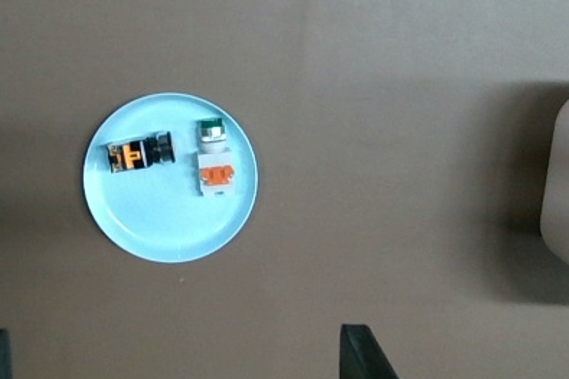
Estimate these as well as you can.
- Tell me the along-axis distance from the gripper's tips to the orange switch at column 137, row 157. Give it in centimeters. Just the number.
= 42.3
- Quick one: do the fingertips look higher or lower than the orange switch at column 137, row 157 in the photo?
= lower
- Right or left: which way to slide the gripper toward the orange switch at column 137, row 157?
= left
